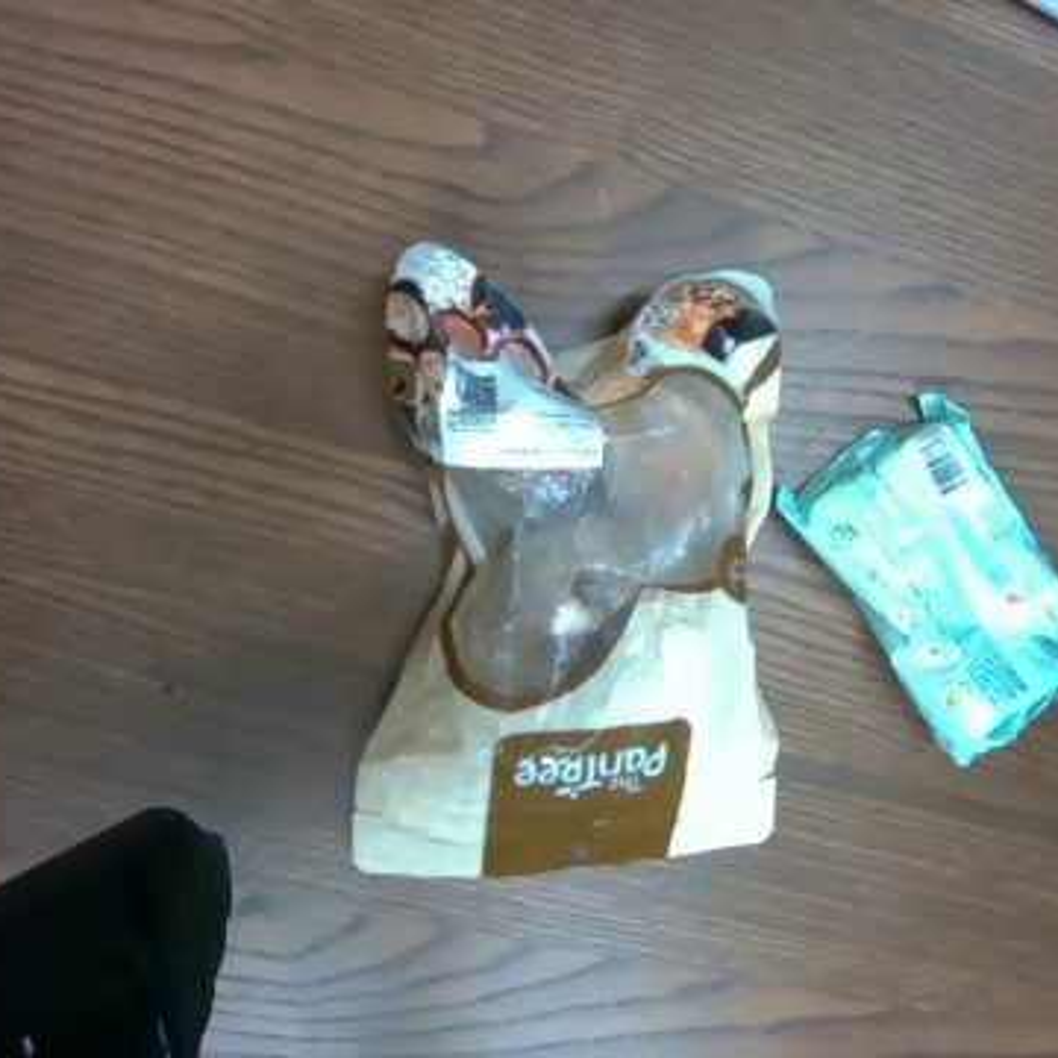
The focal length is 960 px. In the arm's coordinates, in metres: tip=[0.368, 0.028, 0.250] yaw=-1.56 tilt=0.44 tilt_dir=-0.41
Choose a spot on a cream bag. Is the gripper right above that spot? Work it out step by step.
Cream bag: pixel (577, 677)
Spot straight below the gripper: (536, 599)
Gap right in the picture ~ 0.014 m
Gap up in the picture ~ -0.026 m
Picture right, in the arm's axes = (cos(yaw), sin(yaw)) = (cos(-1.56), sin(-1.56)) = (0.011, -1.000)
Picture up, in the arm's axes = (-sin(yaw), cos(yaw)) = (1.000, 0.011)
Move = gap right * picture right + gap up * picture up = 0.014 * (0.011, -1.000) + (-0.026) * (1.000, 0.011) = (-0.026, -0.014) m
New position = tip + move = (0.368, 0.028) + (-0.026, -0.014) = (0.342, 0.014) m
Distance to move = sqrt((-0.026)**2 + (-0.014)**2) = 0.030 m
Lined up (within 0.02 m)? 0.030 >= 0.02, so no
